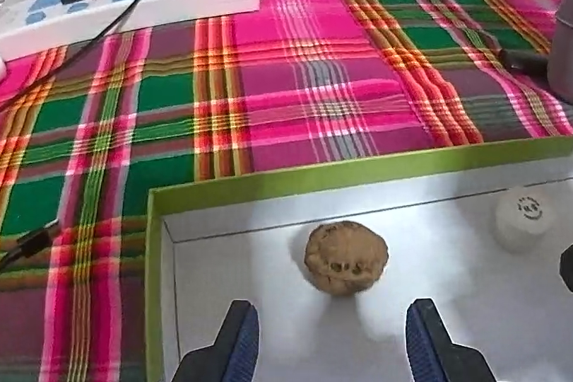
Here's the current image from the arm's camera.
If the white power strip were pushed toward the right edge of the photo, would it get horizontally farther from the brown walnut?
Answer:
no
Suppose the white power strip stays put and the brown walnut is blown away from it. Would the brown walnut drift to the right in the photo?
Answer:
yes
Subtracting the camera distance of the brown walnut from that of the white power strip, is the result negative or positive?
Answer:
positive
If the camera were focused on the white power strip, would switching to the brown walnut mean focusing nearer?
Answer:
yes
Sweeping upward from the bottom border of the picture, would the white power strip be reached before the brown walnut?
Answer:
no
If a horizontal line swept down the image from its top edge, which would it touch first, the white power strip or the brown walnut?
Answer:
the white power strip
